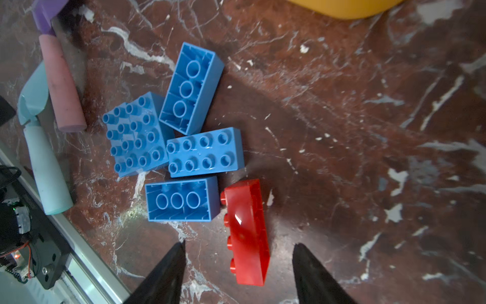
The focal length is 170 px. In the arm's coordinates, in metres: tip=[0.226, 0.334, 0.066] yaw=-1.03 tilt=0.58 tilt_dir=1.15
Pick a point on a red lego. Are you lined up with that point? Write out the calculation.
Red lego: at (247, 231)
Spot straight below the gripper: (247, 231)
Error right in the picture ≈ 0.000 m
Error up in the picture ≈ 0.000 m
Picture right, in the arm's axes = (cos(yaw), sin(yaw)) = (cos(-1.03), sin(-1.03)) = (0.515, -0.857)
Picture up, in the arm's axes = (-sin(yaw), cos(yaw)) = (0.857, 0.515)
Move = error right * picture right + error up * picture up = 0.000 * (0.515, -0.857) + 0.000 * (0.857, 0.515) = (0.000, 0.000) m
Target = tip + move = (0.226, 0.334) + (0.000, 0.000) = (0.226, 0.334) m
Length of the move = sqrt(0.000^2 + 0.000^2) = 0.000 m
Lined up (within 0.02 m)? 0.000 < 0.02, so yes
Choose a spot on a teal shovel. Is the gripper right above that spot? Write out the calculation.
Teal shovel: at (44, 168)
Spot straight below the gripper: (247, 231)
Error right in the picture ≈ -0.258 m
Error up in the picture ≈ 0.033 m
Picture right, in the arm's axes = (cos(yaw), sin(yaw)) = (cos(-1.03), sin(-1.03)) = (0.515, -0.857)
Picture up, in the arm's axes = (-sin(yaw), cos(yaw)) = (0.857, 0.515)
Move = error right * picture right + error up * picture up = -0.258 * (0.515, -0.857) + 0.033 * (0.857, 0.515) = (-0.105, 0.238) m
Target = tip + move = (0.226, 0.334) + (-0.105, 0.238) = (0.121, 0.572) m
Length of the move = sqrt((-0.105)^2 + 0.238^2) = 0.260 m
Lined up (within 0.02 m)? 0.260 >= 0.02, so no
